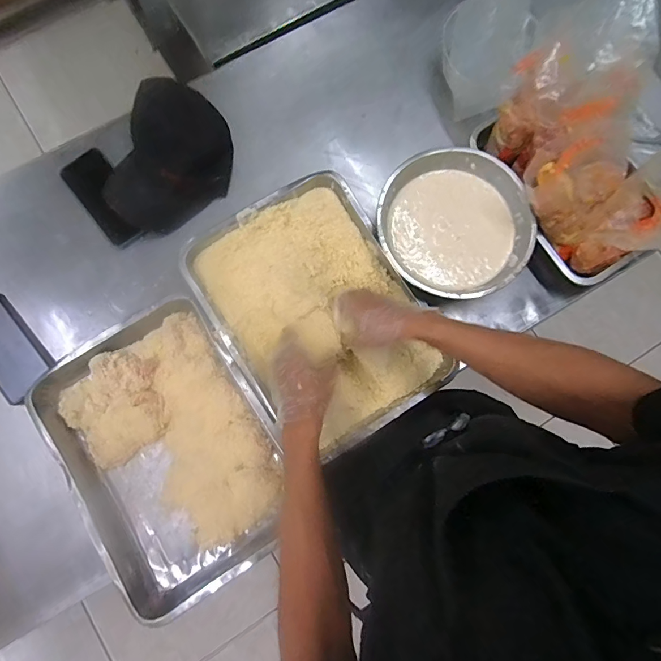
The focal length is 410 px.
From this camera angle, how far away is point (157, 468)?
2.014 feet

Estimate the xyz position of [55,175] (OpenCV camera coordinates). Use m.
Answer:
(-0.452, -0.255, 0.672)

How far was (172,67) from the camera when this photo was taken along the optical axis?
5.510 feet

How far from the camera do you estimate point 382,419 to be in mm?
583

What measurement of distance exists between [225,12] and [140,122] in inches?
12.91

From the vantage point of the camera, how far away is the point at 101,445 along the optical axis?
600mm

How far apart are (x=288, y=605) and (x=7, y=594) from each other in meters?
0.49

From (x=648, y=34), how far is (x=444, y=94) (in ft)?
0.93

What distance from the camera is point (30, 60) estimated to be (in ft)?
5.71

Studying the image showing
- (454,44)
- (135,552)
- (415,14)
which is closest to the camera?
(135,552)

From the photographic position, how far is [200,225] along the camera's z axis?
0.66 metres

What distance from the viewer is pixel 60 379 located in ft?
1.98

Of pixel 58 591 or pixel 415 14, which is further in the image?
pixel 415 14

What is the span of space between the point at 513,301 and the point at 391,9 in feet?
1.87

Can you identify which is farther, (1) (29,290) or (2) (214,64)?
(2) (214,64)

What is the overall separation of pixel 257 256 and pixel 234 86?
32.7 cm

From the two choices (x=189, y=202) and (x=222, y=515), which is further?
(x=189, y=202)

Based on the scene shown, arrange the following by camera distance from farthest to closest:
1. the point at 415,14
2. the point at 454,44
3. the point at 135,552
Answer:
the point at 415,14
the point at 454,44
the point at 135,552

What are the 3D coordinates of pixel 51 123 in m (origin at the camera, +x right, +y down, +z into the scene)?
(-1.243, -0.923, 1.816)

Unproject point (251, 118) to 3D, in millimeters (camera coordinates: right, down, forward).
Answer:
(-137, -368, 708)

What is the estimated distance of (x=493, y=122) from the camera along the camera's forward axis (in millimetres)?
633

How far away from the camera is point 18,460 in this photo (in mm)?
619

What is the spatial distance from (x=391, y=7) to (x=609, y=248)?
22.42 inches
